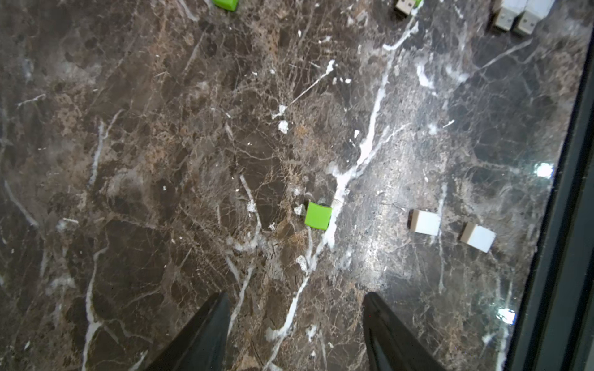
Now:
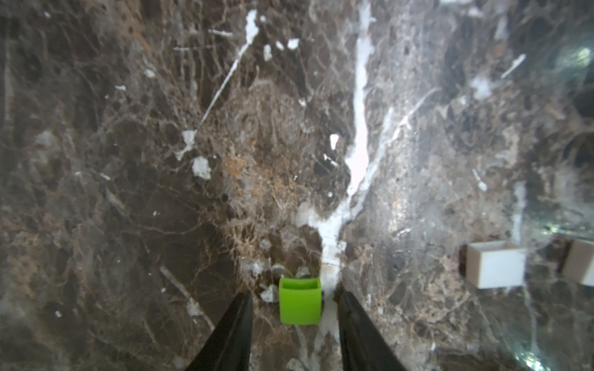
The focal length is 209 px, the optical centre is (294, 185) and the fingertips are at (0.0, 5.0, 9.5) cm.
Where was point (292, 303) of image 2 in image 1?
[315, 214]
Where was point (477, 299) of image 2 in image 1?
[414, 244]
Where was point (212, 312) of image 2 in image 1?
[261, 212]
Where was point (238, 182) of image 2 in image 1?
[301, 140]
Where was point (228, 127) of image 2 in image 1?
[304, 110]
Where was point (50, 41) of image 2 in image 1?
[226, 40]
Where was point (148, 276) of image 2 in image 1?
[231, 179]
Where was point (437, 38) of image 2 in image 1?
[416, 100]
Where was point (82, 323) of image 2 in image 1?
[177, 198]
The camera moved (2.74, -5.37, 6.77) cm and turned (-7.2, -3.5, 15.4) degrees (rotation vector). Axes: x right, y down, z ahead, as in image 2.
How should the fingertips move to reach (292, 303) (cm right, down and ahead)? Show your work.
In image 1: (315, 214)
Lens distortion: small
Without the rotation = (315, 214) rotated by (7.2, 3.5, -15.4) degrees = (331, 180)
Disparity in y = 180 − 303 = -123 px
Pixels from centre = 180 − 185 = -5 px
Depth = (focal length × move down − pixels from centre × move ahead) / disparity = (209 × (-5.37) − (-5) × 6.77) / (-123) = (-1122.33 − (-33.85)) / (-123) = -1088.48 / (-123) = 8.8 cm
Right of the camera ≈ -0.1 cm
Down from the camera ≈ 4.7 cm
Offset = (right, down, depth) − fingertips = (-0.1, 4.7, 8.8) − (0.0, 5.0, 9.5) = (-0.1, -0.3, -0.7) cm
Would the fingertips close on that exact spot? yes
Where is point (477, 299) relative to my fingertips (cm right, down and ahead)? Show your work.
In image 1: (414, 244)
Lens distortion: small
Without the rotation = (414, 244) rotated by (7.2, 3.5, -15.4) degrees = (437, 182)
Disparity in y = 182 − 299 = -117 px
Pixels from centre = 182 − 185 = -3 px
Depth = (focal length × move down − pixels from centre × move ahead) / disparity = (209 × (-5.37) − (-3) × 6.77) / (-117) = (-1122.33 − (-20.31)) / (-117) = -1102.02 / (-117) = 9.4 cm
Right of the camera ≈ 8.3 cm
Down from the camera ≈ 4.8 cm
Offset = (right, down, depth) − fingertips = (8.3, 4.8, 9.4) − (0.0, 5.0, 9.5) = (8.3, -0.2, -0.1) cm
Would the fingertips close on that exact spot? no
